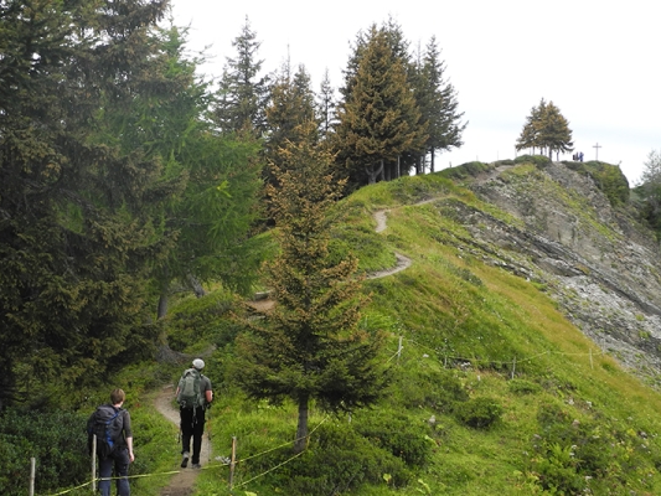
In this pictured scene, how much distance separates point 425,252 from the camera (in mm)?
33431

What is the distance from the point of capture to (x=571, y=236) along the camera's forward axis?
2198 inches

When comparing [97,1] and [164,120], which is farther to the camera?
[164,120]

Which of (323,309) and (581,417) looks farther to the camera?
(581,417)

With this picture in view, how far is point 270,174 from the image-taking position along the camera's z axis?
41.8 m

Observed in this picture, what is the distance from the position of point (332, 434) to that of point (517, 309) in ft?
63.4

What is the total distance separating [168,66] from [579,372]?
20846 millimetres

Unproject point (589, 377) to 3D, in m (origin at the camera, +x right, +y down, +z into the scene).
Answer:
(11.25, 5.63, 25.12)

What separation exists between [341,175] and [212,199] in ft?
102

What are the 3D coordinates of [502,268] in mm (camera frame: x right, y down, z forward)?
(11531, 1370, 38583)

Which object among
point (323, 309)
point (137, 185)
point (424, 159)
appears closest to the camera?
point (323, 309)

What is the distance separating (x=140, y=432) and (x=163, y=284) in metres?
7.79

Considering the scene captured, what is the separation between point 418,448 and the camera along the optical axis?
13.4 meters

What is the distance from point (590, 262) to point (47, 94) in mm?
48680

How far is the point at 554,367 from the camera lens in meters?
24.1

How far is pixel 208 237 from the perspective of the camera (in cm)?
2044

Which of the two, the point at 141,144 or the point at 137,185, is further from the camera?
the point at 141,144

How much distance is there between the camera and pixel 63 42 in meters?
12.5

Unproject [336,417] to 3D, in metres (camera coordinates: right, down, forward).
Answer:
(0.14, 3.98, 13.46)

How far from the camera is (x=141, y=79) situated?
16074 mm

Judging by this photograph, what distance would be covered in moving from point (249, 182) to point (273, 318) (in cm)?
1085

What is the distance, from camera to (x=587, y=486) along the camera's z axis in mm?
14170

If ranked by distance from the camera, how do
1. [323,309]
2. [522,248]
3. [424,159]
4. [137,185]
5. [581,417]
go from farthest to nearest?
[424,159], [522,248], [581,417], [137,185], [323,309]
